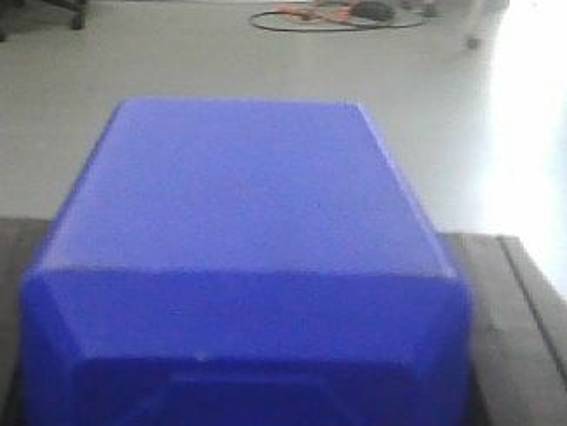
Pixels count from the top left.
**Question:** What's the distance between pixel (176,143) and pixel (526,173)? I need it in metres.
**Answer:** approx. 2.36 metres

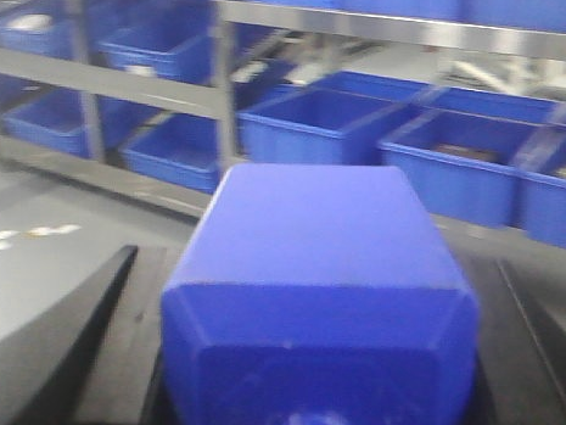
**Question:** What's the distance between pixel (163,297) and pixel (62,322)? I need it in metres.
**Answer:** approx. 0.02 metres

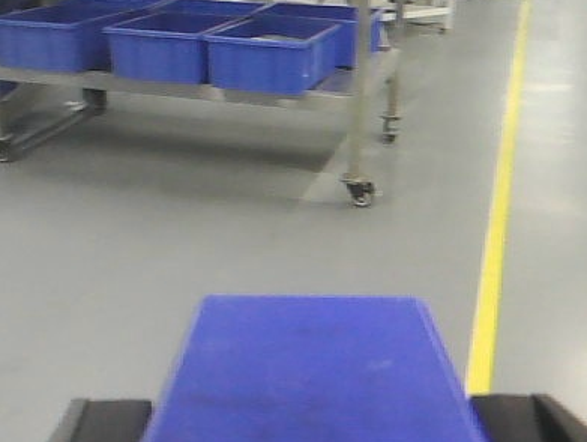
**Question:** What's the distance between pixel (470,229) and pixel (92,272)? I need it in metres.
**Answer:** approx. 1.19 metres

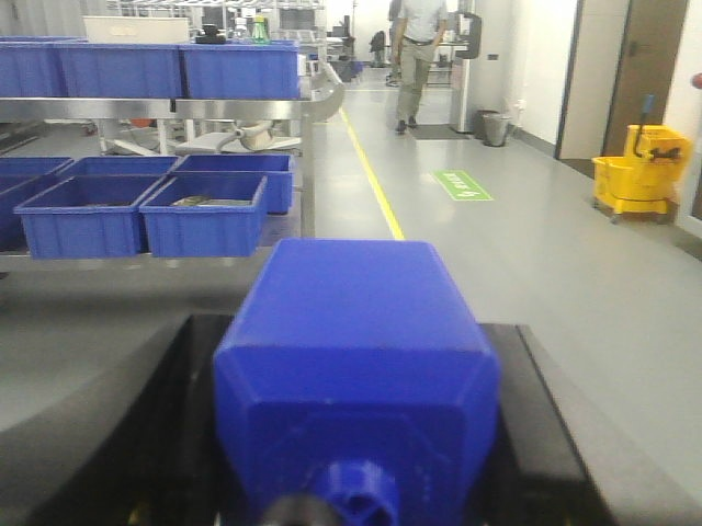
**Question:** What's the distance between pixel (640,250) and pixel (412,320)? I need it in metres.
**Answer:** approx. 3.07 metres

